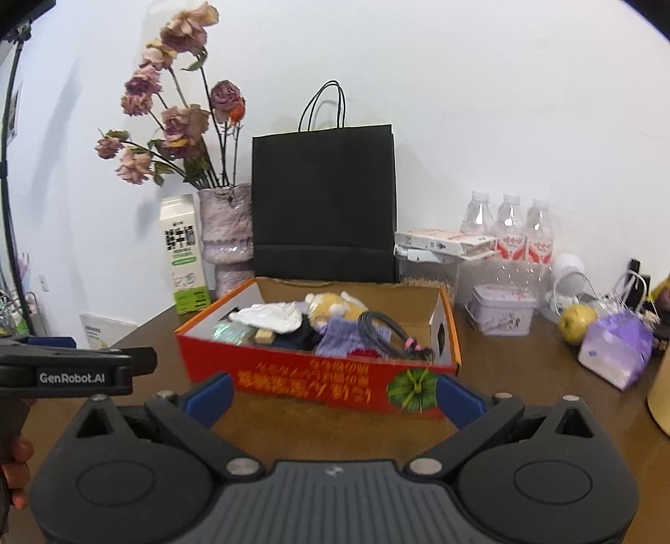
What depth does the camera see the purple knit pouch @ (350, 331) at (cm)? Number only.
39.5

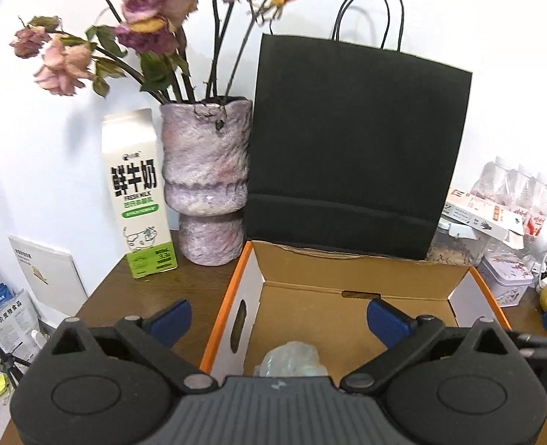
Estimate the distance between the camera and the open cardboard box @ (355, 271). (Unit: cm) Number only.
35.1

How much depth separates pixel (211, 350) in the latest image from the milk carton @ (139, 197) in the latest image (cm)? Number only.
11.9

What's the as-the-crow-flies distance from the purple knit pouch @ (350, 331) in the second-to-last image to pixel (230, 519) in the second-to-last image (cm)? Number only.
35.7

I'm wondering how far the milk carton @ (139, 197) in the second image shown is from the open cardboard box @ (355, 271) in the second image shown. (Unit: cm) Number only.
29.8

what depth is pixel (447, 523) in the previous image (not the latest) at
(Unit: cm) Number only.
3.9

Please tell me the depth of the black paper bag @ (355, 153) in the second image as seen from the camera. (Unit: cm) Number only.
30.5

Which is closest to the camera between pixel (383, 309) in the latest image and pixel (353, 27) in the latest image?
pixel (383, 309) in the latest image

